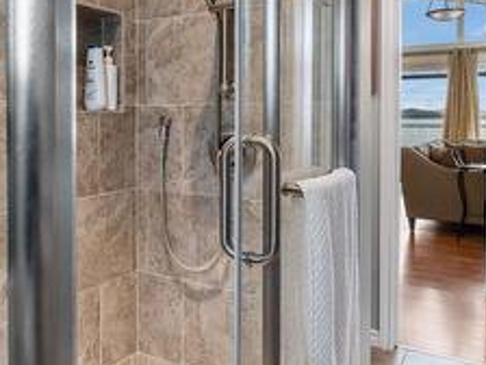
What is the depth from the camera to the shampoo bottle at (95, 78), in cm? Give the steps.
Edge pixels: (94, 46), (95, 111)
True size parallel to the image plane ~ 24.5 cm
Apparent size = sqrt((95 - 94)**2 + (111 - 46)**2) = 65 px
Focal length ~ 490 px
Depth = focal length * true size / apparent size = 490 * 24.5 / 65 = 184.7 cm
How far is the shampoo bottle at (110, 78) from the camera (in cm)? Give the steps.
Edge pixels: (110, 46), (112, 111)
True size parallel to the image plane ~ 24.8 cm
Apparent size = sqrt((112 - 110)**2 + (111 - 46)**2) = 65 px
Depth = focal length * true size / apparent size = 490 * 24.8 / 65 = 187.0 cm
